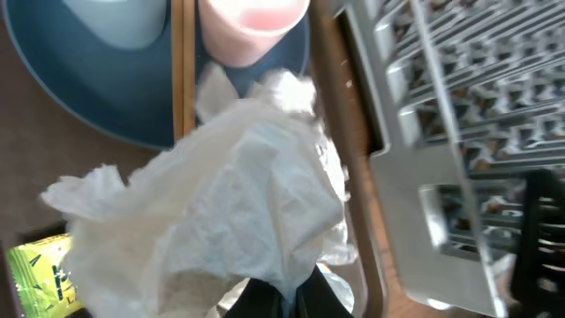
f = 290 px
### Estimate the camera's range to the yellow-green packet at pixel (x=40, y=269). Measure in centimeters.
around 19.0 centimeters

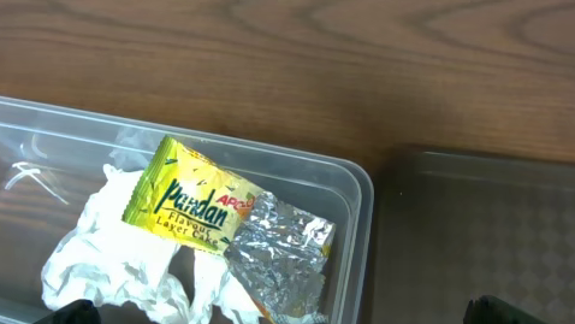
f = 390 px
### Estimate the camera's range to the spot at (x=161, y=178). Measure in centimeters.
around 23.3 centimeters

